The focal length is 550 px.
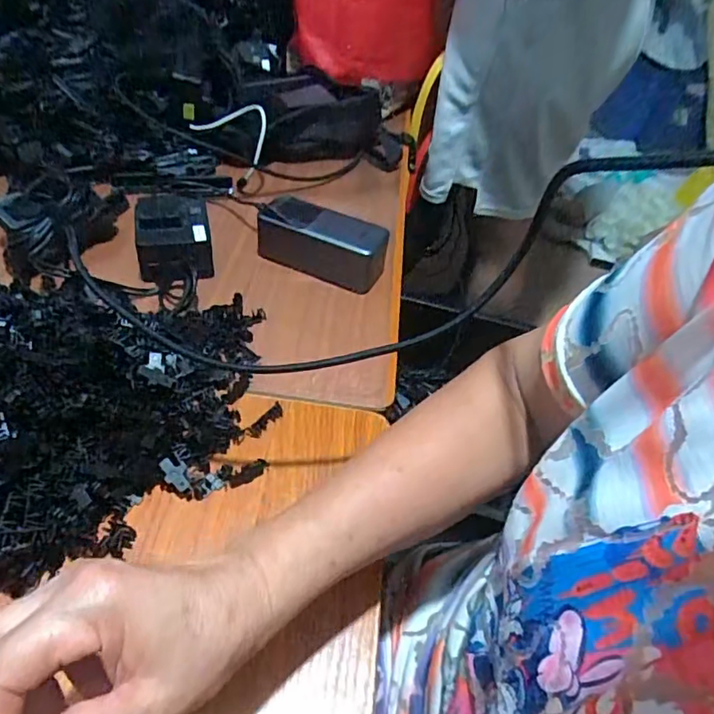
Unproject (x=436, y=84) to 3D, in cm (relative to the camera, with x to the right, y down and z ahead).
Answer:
(11.8, -41.7, 86.9)

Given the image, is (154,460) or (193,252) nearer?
(154,460)

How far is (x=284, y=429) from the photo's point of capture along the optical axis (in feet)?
1.43

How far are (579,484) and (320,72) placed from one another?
2.511 ft

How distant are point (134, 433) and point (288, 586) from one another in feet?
0.60

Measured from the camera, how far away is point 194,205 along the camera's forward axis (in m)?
0.56

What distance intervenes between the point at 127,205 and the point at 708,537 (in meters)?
0.63

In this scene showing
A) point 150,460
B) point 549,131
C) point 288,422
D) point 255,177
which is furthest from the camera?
point 549,131

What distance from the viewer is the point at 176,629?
21.7 cm

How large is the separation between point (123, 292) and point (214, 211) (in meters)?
0.18

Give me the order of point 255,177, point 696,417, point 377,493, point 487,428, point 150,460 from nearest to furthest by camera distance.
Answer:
1. point 696,417
2. point 377,493
3. point 487,428
4. point 150,460
5. point 255,177

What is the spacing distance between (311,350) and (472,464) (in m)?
0.23

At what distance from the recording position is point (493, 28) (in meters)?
0.78

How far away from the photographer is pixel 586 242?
179.5cm

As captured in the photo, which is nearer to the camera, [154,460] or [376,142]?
[154,460]

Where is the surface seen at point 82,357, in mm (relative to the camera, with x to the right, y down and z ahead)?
(-189, 0, 364)

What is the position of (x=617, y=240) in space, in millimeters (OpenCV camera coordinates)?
(812, -364, 1801)

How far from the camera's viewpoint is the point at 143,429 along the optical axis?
0.38 meters

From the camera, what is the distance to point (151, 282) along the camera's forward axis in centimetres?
54.0

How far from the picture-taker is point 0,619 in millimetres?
213

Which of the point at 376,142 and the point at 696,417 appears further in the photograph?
the point at 376,142

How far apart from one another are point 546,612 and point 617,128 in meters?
2.79

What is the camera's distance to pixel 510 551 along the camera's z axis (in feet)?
0.96
